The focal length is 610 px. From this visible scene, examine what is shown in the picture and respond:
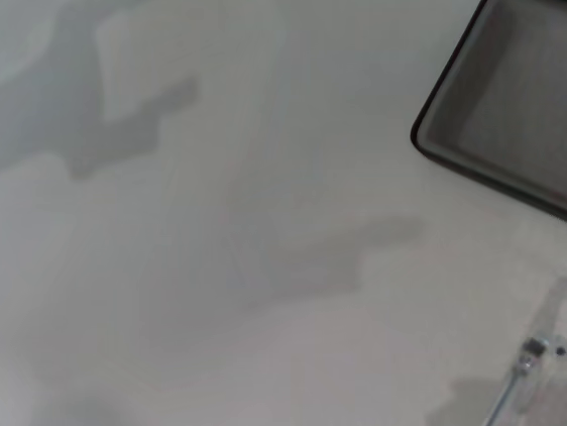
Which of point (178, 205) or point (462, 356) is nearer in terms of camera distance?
point (462, 356)

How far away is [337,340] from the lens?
245 mm

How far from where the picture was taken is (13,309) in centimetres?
33.6

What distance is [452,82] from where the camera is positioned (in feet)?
0.757

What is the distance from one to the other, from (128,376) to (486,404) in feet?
0.538

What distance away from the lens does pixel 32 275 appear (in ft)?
1.096

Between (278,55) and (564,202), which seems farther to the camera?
(278,55)

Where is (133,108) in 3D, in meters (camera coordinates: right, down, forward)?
(-0.077, -0.054, 0.319)

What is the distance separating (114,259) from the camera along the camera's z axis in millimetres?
308

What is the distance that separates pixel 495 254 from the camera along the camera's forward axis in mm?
221

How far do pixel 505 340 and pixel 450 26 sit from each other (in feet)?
0.402

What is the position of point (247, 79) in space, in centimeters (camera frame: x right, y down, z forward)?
(-1.7, -6.3, 28.7)

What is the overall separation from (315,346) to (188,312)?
0.217ft

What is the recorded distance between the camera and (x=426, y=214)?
235 mm

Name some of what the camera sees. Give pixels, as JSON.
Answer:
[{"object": "glasses", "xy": [543, 364]}]

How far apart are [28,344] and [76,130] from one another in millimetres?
116

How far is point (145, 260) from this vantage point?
0.299m

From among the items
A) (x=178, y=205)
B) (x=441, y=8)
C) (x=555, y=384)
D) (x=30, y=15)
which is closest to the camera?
(x=555, y=384)
